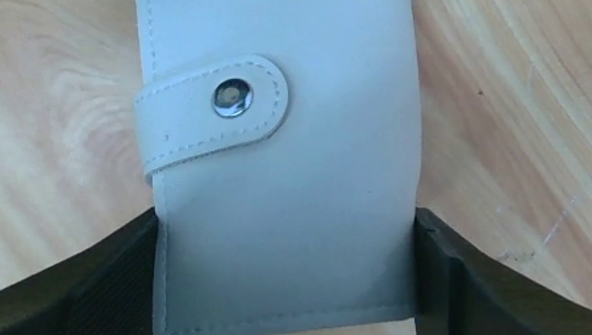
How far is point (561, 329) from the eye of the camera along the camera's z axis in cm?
7.2

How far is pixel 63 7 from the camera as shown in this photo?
0.582 feet

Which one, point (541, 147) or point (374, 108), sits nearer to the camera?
point (374, 108)

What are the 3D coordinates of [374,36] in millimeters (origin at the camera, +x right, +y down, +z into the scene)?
(20, -33, 142)

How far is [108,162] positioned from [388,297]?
0.335ft

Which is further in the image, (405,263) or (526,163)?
(526,163)

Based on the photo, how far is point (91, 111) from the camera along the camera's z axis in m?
0.181

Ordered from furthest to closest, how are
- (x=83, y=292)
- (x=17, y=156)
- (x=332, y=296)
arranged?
(x=17, y=156), (x=332, y=296), (x=83, y=292)

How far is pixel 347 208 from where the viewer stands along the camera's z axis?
0.132 m

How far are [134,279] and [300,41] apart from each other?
2.64 inches

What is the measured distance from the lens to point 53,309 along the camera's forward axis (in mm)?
84

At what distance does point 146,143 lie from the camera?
0.138m

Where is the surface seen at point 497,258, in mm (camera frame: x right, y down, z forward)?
(68, 30, 189)

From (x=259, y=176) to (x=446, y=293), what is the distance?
0.049 meters

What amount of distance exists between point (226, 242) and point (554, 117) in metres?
0.119

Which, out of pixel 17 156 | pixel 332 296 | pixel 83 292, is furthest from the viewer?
pixel 17 156

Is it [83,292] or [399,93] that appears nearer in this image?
[83,292]

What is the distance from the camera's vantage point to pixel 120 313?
0.367 feet

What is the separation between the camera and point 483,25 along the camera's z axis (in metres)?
0.180

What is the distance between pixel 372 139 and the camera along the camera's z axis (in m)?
0.136

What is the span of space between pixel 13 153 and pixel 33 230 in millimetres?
26

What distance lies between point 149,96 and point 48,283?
0.186 feet

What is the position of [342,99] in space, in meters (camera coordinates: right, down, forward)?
(0.011, -0.017, 0.136)
